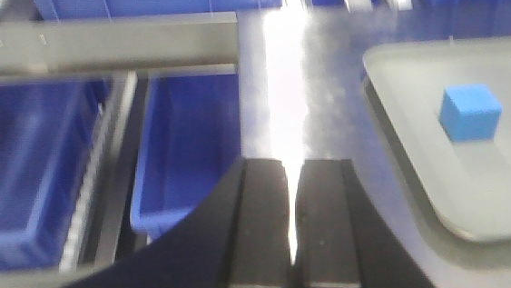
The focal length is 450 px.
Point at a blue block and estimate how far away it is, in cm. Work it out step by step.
Position in the image: (470, 112)
Opposite edges: (470, 84), (470, 140)
Size in pixels = 140 − 84 = 56 px
Actual size ≈ 4.8 cm
Distance from the camera = focal length × actual size / size in pixels = 450 × 4.8 / 56 = 38.6 cm
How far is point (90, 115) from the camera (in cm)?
116.4
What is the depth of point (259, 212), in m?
0.096
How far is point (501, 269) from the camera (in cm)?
29.8
